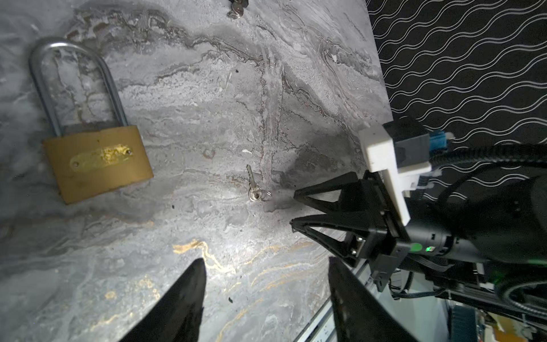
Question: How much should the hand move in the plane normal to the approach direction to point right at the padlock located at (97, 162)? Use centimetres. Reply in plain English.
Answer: The sideways and vertical offset from the gripper's axis to the padlock located at (97, 162) is 12.8 centimetres left and 2.1 centimetres up.

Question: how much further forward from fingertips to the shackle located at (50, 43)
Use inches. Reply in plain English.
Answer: The along-axis distance from the fingertips to the shackle located at (50, 43) works out to 4.4 inches.

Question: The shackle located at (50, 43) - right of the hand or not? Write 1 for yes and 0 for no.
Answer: 0

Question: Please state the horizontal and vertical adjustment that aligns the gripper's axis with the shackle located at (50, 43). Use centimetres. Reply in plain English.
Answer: To line the gripper up with the shackle located at (50, 43) in its own frame, it should move 16.8 centimetres left and 9.7 centimetres up.

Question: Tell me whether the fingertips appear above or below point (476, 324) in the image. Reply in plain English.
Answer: In the image, the fingertips are above point (476, 324).

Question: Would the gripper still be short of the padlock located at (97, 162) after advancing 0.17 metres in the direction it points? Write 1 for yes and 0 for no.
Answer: 0

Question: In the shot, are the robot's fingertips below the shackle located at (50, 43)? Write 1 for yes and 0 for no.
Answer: 1.

